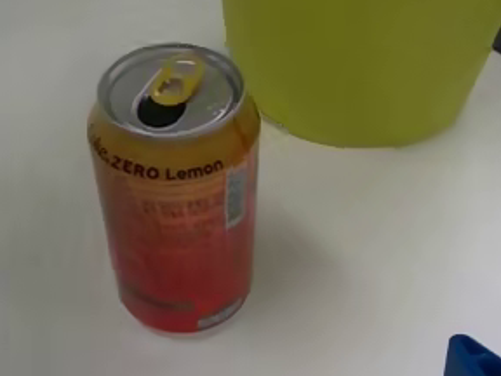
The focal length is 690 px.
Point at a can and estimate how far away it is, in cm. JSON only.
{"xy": [174, 152], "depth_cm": 23.7}
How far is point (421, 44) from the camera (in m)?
0.349
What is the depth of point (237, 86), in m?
0.253
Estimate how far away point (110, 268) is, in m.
0.347
